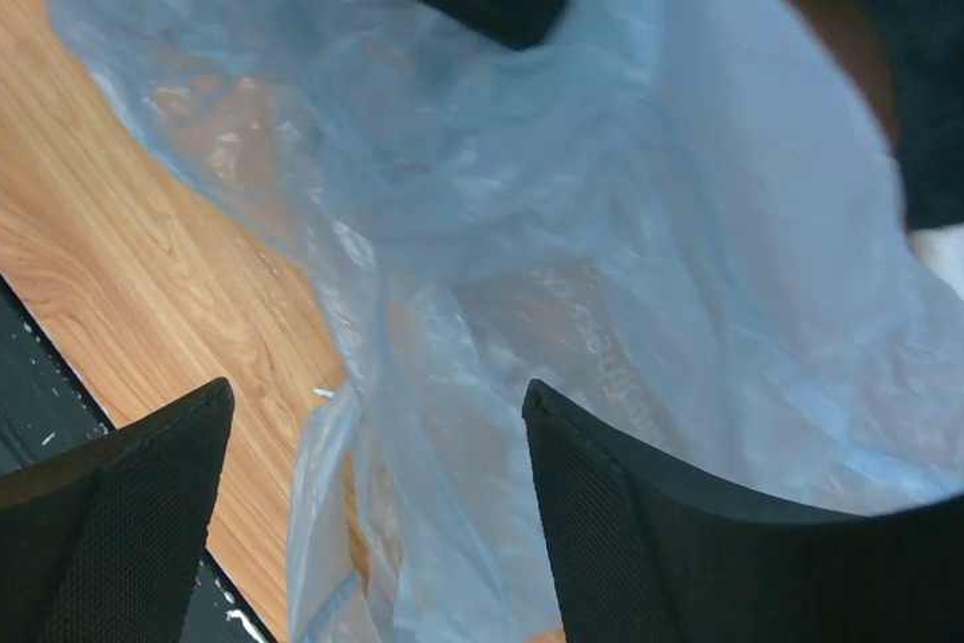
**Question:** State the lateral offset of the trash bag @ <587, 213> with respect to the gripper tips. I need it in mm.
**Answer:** Maybe 94 mm to the right.

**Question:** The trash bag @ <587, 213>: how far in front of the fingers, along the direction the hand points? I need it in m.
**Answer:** Close to 0.130 m.

